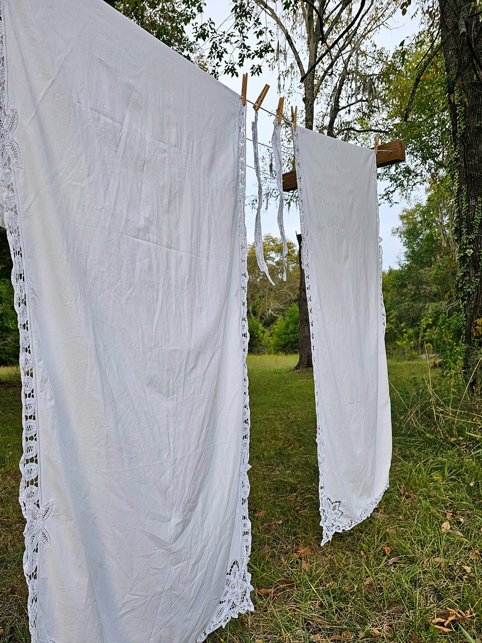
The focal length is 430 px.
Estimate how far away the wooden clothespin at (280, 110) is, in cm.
196.3
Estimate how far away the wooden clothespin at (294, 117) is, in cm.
204.5
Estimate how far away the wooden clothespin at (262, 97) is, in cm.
181.6
